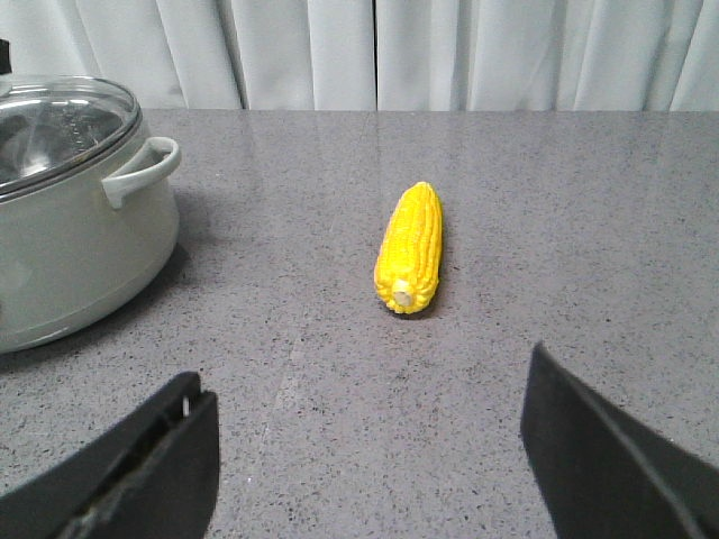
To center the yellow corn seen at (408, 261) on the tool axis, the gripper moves 0.03 m right and 0.08 m down.
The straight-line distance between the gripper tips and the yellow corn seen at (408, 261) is 0.31 m.
